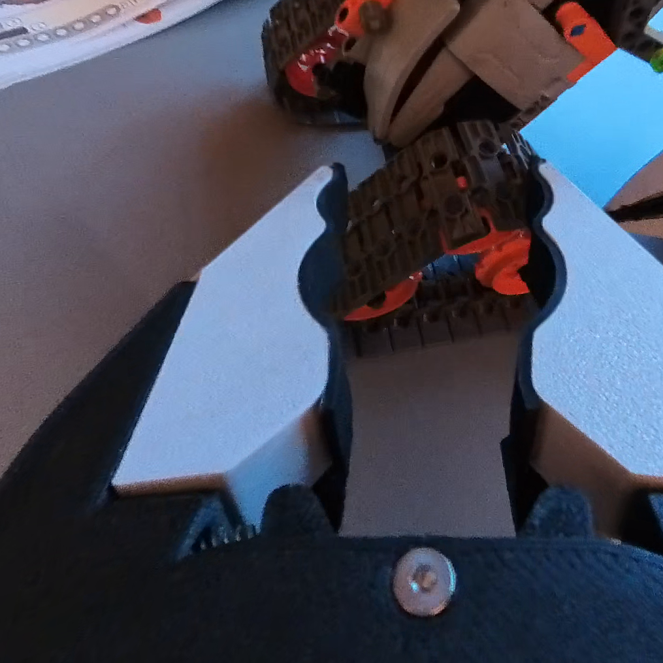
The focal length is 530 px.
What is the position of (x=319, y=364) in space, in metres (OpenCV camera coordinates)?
(-0.001, 0.004, 0.082)

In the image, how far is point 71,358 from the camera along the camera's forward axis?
201 millimetres

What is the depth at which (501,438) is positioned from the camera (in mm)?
194

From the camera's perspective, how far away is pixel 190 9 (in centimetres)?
26.0

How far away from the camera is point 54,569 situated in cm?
6.9

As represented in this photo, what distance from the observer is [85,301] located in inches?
8.24

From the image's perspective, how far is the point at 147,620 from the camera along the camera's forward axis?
59mm

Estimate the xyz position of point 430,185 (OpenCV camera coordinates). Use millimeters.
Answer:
(28, -42, 142)

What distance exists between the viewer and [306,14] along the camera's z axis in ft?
0.65

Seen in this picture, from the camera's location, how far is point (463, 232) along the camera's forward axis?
0.443 feet

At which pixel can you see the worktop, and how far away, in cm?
(50, 232), 21.8 cm
